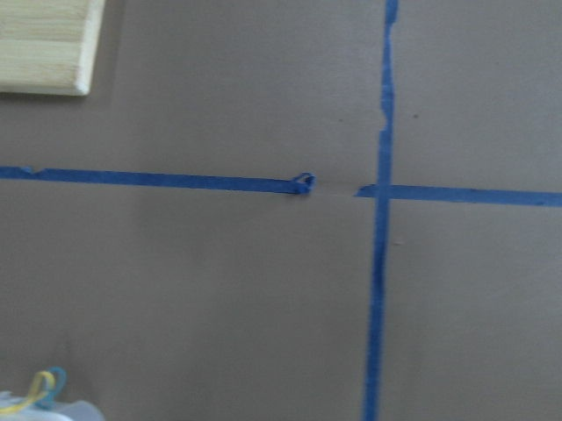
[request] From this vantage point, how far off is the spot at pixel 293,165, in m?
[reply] About 0.303 m.
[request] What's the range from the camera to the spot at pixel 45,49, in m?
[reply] About 0.305 m.
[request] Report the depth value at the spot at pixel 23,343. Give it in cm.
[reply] About 29.6 cm.
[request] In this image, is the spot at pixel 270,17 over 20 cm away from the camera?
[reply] Yep.
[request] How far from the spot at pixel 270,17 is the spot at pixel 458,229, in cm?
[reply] About 21.6 cm.
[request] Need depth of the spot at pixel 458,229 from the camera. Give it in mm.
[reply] About 291 mm.
